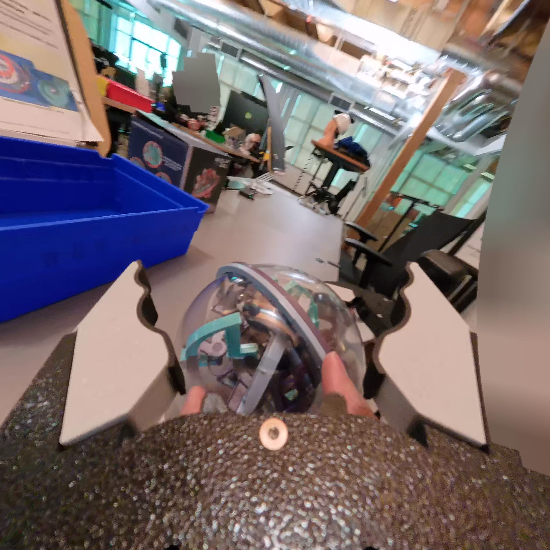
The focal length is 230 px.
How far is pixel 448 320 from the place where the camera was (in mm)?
84

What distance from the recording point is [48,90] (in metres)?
0.345

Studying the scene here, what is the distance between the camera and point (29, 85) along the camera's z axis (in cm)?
32.4

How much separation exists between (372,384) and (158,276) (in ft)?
1.154

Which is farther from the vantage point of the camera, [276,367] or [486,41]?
[486,41]

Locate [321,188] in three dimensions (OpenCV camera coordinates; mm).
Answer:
(354, -661, 1764)

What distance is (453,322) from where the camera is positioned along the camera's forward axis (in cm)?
8.3

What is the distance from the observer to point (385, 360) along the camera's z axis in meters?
0.070

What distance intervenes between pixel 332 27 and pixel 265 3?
2009mm

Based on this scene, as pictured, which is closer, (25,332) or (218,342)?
(218,342)

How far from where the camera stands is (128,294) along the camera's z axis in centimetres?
9.6

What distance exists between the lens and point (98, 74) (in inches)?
74.07

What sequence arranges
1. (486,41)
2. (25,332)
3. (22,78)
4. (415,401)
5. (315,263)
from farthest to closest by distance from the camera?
(486,41) > (315,263) > (22,78) > (25,332) > (415,401)

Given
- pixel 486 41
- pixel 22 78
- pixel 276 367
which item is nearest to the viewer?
pixel 276 367

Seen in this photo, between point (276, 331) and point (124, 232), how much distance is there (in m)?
0.233

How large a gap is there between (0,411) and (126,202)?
1.253 feet

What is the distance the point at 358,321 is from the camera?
0.280 m

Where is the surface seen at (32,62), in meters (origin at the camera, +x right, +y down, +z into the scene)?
(-0.341, -0.299, 0.326)

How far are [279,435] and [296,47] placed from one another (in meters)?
6.746

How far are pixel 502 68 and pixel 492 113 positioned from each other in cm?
91.6

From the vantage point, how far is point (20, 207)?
0.334 meters

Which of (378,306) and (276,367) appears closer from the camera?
(276,367)

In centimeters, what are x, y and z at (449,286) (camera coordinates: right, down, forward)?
(16.9, 1.1, 22.4)
